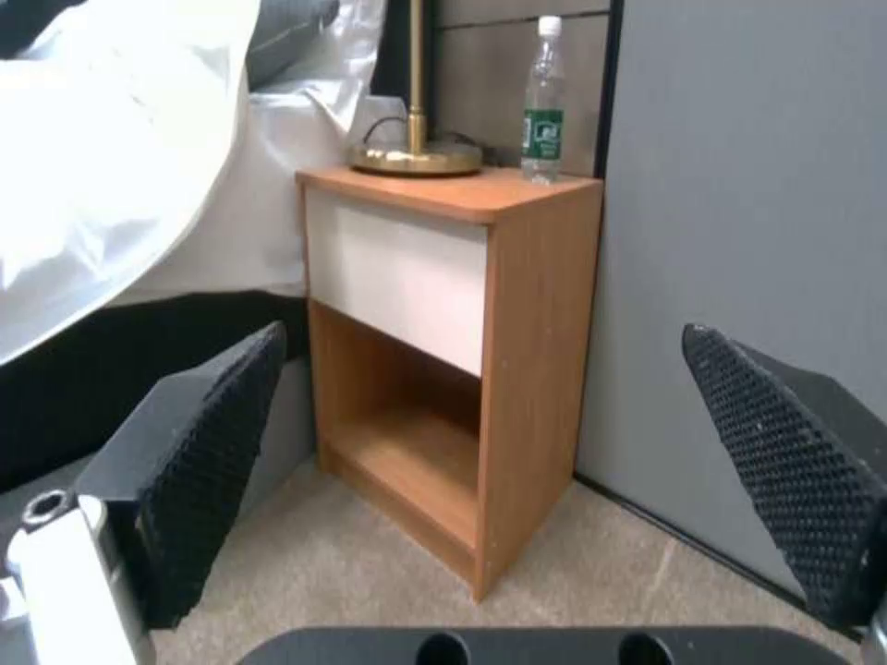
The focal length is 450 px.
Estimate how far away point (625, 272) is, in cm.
73.7
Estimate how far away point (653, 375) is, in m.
0.748
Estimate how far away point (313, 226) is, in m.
0.686
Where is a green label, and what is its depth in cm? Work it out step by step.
Location: (543, 123)
Edge pixels: (523, 132), (560, 135)
Size in the image = √((560 - 523)² + (135 - 132)²) = 37 px
Real size ≈ 5.2 cm
Distance from the camera = focal length · real size / size in the image = 450 · 5.2 / 37 = 63.2 cm
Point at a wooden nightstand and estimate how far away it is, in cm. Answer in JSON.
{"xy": [451, 287], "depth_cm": 53.7}
